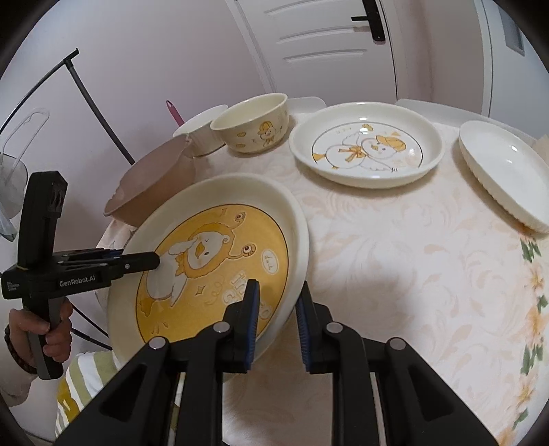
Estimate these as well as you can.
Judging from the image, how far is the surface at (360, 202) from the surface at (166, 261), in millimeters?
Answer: 181 millimeters
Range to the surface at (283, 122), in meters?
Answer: 0.242 meters
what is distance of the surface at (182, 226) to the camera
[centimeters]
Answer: 19.8 centimeters
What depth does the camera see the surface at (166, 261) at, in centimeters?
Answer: 18.0 centimeters
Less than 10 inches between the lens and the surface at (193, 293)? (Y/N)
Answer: Y
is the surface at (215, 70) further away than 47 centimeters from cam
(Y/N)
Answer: Y
